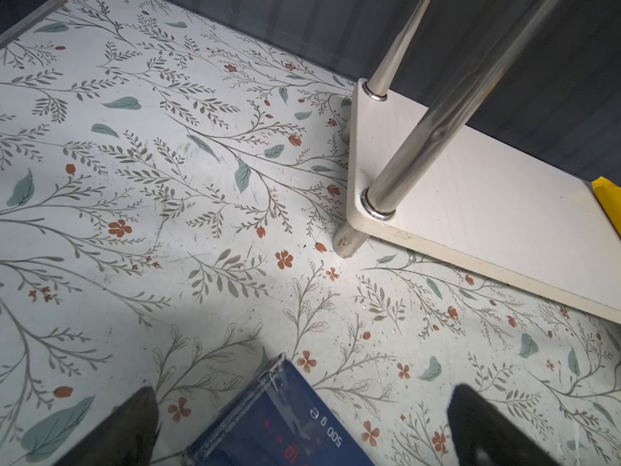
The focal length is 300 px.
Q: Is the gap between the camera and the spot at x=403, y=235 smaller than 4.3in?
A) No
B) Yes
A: A) No
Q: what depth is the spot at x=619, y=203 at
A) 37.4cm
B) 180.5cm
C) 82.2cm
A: A) 37.4cm
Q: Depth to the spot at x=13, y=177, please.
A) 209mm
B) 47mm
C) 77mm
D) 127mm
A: A) 209mm
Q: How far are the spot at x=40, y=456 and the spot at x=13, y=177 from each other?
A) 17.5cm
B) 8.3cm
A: A) 17.5cm
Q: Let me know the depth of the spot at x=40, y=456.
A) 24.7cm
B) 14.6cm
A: B) 14.6cm
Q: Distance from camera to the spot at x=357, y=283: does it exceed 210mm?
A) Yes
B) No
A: A) Yes
